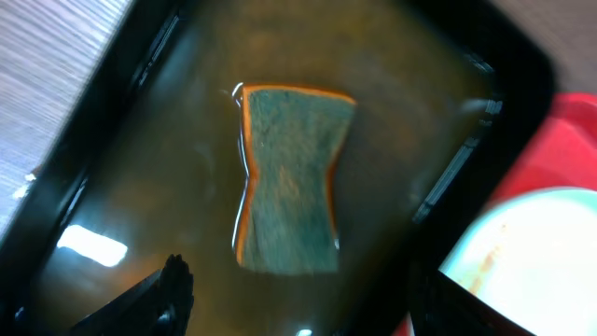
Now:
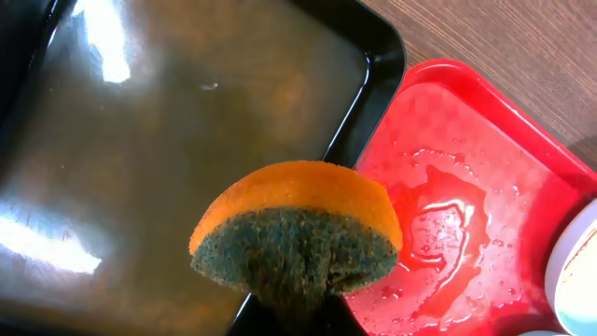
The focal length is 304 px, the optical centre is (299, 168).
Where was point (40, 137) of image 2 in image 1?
[146, 148]
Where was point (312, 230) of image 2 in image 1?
moved
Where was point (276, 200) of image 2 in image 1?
moved
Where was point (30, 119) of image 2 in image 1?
[139, 129]
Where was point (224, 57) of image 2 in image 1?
[342, 77]
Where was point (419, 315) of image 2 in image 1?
out of view
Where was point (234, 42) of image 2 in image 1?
[355, 62]
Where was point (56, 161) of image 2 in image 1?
[158, 175]
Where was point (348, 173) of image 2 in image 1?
moved
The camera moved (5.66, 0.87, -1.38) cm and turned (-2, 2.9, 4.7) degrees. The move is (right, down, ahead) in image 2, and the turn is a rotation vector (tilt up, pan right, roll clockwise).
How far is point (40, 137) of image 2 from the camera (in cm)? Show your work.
In image 1: (146, 148)
Lens distortion: small
Without the rotation = (146, 148) rotated by (2, -2.9, -4.7) degrees = (124, 150)
Disparity in x = 124 - 40 = 84 px
Pixels from centre = 124 - 299 = -175 px
Depth = (focal length * move right - pixels from centre * move ahead) / disparity = (304 * 5.66 - (-175) * (-1.38)) / 84 = (1720.64 - 241.5) / 84 = 1479.14 / 84 = 17.6 cm
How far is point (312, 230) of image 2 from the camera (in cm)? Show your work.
In image 1: it moved, so can't triangulate
Depth ≈ 7.0 cm
